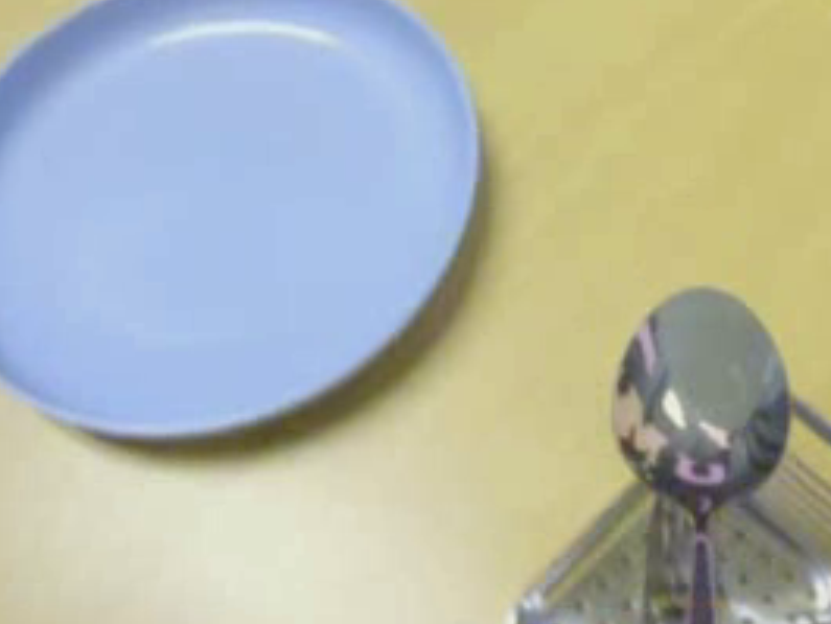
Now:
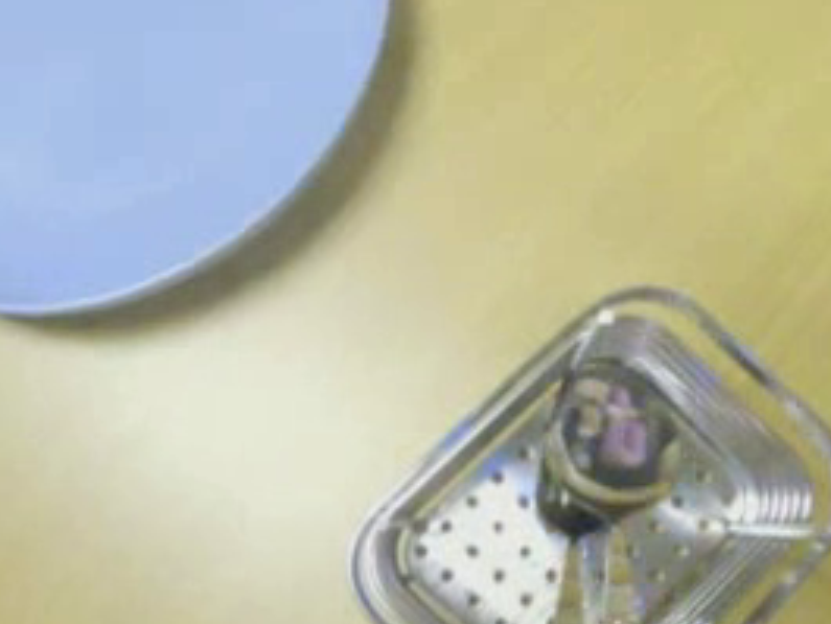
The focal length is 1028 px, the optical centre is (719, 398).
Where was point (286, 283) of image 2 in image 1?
[391, 412]
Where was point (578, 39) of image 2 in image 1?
[643, 185]
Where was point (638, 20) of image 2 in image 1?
[694, 166]
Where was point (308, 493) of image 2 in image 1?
[423, 605]
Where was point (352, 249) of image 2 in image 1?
[452, 379]
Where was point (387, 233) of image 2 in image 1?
[483, 365]
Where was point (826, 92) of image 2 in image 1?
out of view
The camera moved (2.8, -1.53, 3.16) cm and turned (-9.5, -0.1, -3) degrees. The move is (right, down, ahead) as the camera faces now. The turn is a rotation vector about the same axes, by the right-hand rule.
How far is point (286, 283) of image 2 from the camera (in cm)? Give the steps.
Match in image 1: (391, 412)
Lens distortion: too large to triangulate
Depth by eye: about 31.3 cm
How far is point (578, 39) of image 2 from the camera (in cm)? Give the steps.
Match in image 1: (643, 185)
Lens distortion: too large to triangulate
Depth by eye: about 34.6 cm
